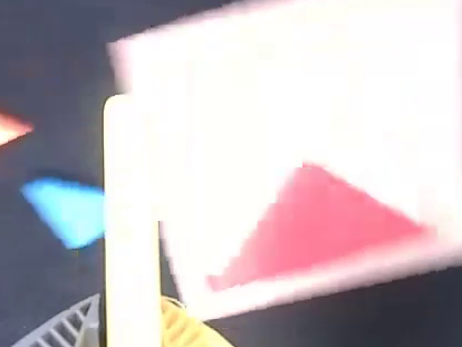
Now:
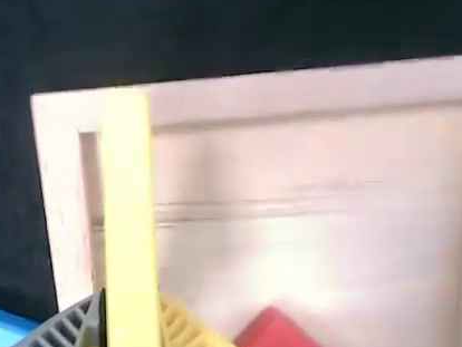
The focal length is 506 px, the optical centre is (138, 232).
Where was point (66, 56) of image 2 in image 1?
[120, 10]
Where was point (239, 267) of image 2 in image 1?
[262, 127]
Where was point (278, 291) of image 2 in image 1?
[292, 138]
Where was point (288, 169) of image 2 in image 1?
[281, 51]
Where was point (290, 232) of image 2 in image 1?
[292, 94]
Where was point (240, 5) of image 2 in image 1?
out of view
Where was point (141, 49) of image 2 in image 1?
out of view
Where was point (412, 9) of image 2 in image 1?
out of view
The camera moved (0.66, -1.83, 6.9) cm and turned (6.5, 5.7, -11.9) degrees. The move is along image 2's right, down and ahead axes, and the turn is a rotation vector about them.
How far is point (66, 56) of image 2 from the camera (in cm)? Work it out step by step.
In image 1: (120, 10)
Lens distortion: small
Corrected for the turn = (120, 10) rotated by (-6.5, -5.7, 11.9) degrees = (110, 70)
Parallax in x = 110 - 66 = 44 px
Pixels from centre = 110 - 138 = -28 px
Depth = (focal length × move right - pixels from centre × move ahead) / parallax = (506 × 0.66 - (-28) × 6.9) / 44 = (333.96 - (-193.2)) / 44 = 527.16 / 44 = 12.0 cm
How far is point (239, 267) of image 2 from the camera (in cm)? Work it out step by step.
In image 1: (262, 127)
Lens distortion: small
Corrected for the turn = (262, 127) rotated by (-6.5, -5.7, 11.9) degrees = (221, 208)
Parallax in y = 208 - 267 = -59 px
Pixels from centre = 208 - 232 = -24 px
Depth = (focal length × move down - pixels from centre × move ahead) / parallax = (506 × (-1.83) - (-24) × 6.9) / (-59) = (-925.98 - (-165.6)) / (-59) = -760.38 / (-59) = 12.9 cm
